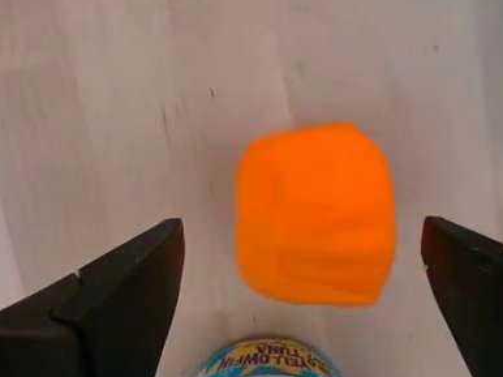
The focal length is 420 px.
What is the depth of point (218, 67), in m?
0.194
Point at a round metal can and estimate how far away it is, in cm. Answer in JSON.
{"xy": [267, 368], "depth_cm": 18.6}
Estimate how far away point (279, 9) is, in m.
0.192
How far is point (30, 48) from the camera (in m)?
0.190
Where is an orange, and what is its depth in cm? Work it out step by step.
Location: (317, 228)
Endpoints: (316, 128), (316, 303)
Span in pixels = 303 − 128 = 175 px
True span ≈ 6.4 cm
Depth = focal length × true span / span in pixels = 420 × 6.4 / 175 = 15.4 cm
